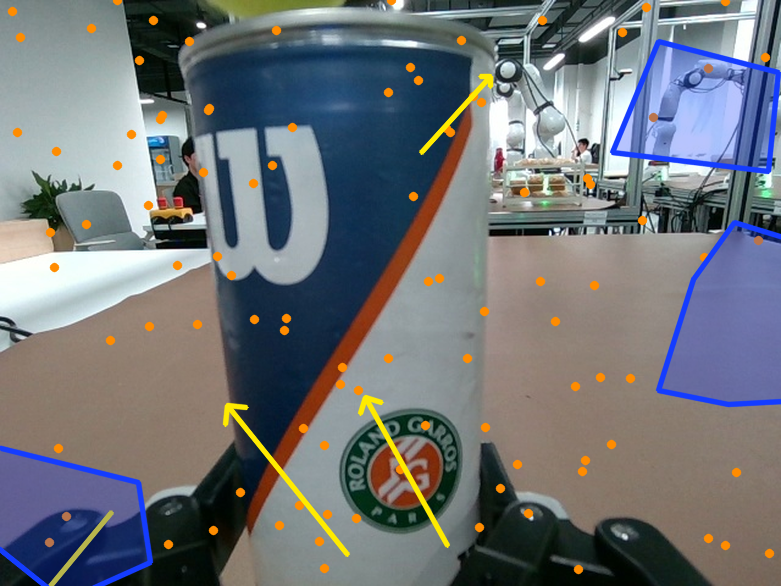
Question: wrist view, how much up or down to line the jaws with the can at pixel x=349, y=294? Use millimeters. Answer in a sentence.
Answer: It's 69 mm up.

